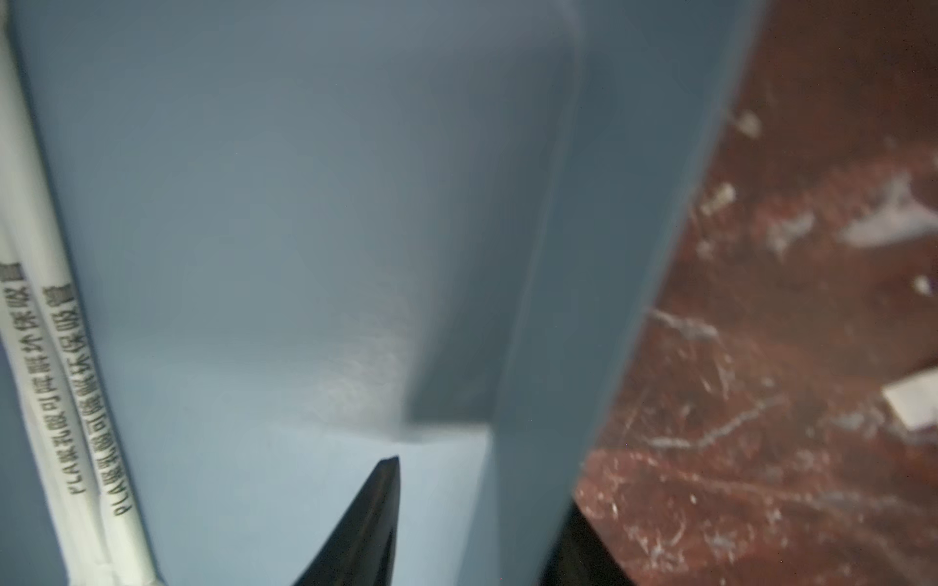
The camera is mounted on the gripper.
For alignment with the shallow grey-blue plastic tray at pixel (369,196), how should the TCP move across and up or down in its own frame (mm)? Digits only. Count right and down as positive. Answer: (-24, -70)
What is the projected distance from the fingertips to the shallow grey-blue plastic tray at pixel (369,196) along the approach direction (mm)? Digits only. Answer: 23
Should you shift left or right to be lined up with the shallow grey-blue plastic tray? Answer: left
